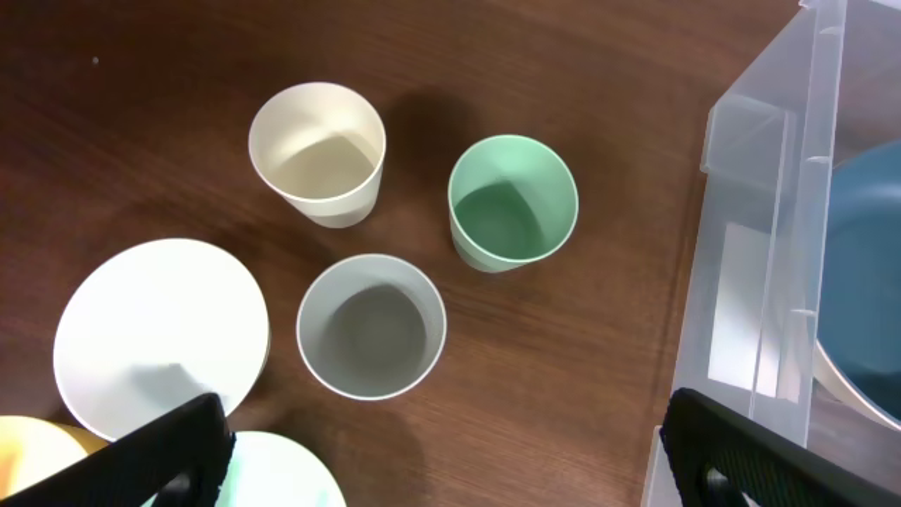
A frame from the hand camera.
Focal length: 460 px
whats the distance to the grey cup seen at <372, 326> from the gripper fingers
23.3 centimetres.

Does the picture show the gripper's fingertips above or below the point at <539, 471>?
In the picture, the gripper's fingertips are above the point at <539, 471>.

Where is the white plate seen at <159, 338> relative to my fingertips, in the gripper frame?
In the end effector's own frame, reaching the white plate seen at <159, 338> takes a move of 19.8 centimetres to the left, 11.4 centimetres down and 18.0 centimetres forward.

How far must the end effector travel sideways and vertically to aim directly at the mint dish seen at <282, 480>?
You'd go 11.0 centimetres to the left and 18.9 centimetres down.

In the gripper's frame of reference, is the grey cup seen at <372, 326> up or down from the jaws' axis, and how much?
The gripper's vertical error to the grey cup seen at <372, 326>, expressed in its own frame, is 11.4 centimetres down.

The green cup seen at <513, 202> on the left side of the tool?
nope

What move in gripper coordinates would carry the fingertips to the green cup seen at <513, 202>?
In gripper coordinates, the offset from the fingertips to the green cup seen at <513, 202> is 4.5 centimetres to the right, 4.3 centimetres down and 25.4 centimetres forward.

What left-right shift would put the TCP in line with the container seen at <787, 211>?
It's 17.5 centimetres to the right.

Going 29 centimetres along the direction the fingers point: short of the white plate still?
nope

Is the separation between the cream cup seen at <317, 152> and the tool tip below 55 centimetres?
yep

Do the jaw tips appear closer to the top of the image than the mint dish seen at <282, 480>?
Yep.

